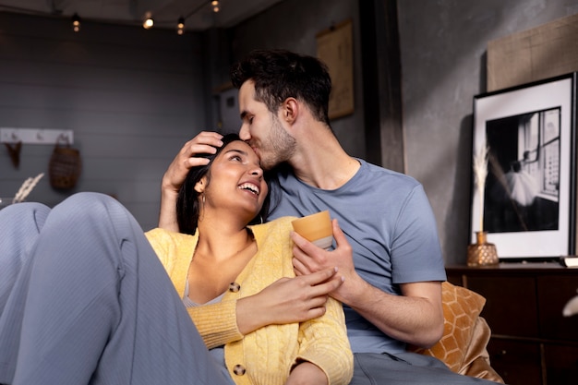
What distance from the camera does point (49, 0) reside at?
22.5ft

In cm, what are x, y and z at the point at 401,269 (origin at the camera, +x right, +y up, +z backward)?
(32, -22, -216)

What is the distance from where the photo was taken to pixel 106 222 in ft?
4.78

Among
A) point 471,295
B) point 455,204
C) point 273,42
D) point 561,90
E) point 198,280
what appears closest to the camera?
point 198,280

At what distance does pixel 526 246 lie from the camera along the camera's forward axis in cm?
387

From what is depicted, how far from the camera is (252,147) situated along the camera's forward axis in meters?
2.39

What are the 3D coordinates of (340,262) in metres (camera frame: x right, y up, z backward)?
(0.13, -0.18, -1.88)

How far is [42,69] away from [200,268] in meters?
5.61

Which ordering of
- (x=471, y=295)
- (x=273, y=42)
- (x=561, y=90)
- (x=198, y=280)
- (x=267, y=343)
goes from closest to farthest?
(x=267, y=343)
(x=198, y=280)
(x=471, y=295)
(x=561, y=90)
(x=273, y=42)

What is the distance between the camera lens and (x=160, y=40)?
7789 millimetres

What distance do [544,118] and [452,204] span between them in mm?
913

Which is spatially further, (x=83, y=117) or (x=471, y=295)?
(x=83, y=117)

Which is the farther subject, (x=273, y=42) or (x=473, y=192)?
(x=273, y=42)

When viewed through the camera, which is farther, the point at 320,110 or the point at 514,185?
the point at 514,185

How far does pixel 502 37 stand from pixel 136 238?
10.5 feet

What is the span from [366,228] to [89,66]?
5796 millimetres

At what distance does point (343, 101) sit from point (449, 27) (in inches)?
53.3

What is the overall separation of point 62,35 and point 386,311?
6.14m

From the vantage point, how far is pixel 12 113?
23.2 feet

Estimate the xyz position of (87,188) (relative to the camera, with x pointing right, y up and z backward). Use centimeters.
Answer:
(-199, 4, -736)

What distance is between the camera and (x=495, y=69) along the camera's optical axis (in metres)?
4.14

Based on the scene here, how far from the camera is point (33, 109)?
7152 millimetres

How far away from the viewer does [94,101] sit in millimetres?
7410
